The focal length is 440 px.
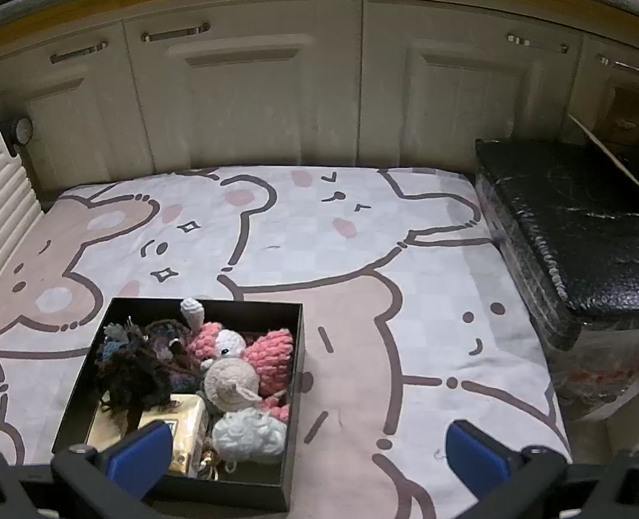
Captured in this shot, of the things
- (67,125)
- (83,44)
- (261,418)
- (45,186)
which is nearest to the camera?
(261,418)

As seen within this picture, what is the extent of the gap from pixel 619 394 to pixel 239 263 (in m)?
0.579

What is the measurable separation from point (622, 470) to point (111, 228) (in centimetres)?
67.2

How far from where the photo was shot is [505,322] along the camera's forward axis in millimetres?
477

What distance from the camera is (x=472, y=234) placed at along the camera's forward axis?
23.45 inches

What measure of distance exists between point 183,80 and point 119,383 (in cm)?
48.3

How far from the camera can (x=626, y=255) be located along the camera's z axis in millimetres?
446

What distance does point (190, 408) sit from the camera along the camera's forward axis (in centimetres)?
32.8

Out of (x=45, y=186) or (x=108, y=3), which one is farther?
(x=45, y=186)

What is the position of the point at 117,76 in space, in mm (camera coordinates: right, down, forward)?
(-318, -302, 601)

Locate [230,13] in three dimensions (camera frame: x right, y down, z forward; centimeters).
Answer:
(-12.5, -35.8, 54.7)

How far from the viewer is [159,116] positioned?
25.83 inches

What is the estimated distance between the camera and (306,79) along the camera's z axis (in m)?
0.624

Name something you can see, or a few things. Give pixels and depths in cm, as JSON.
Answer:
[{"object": "black open box", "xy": [295, 379], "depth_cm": 35.8}, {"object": "cartoon-print mat", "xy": [422, 273], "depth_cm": 53.2}, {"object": "yellow packet", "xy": [186, 421], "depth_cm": 31.9}, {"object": "dark yarn toy", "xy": [133, 362], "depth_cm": 32.7}]

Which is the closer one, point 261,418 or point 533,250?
point 261,418

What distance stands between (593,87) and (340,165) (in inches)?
18.38

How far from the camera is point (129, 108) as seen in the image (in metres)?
0.642

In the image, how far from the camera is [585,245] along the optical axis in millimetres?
460
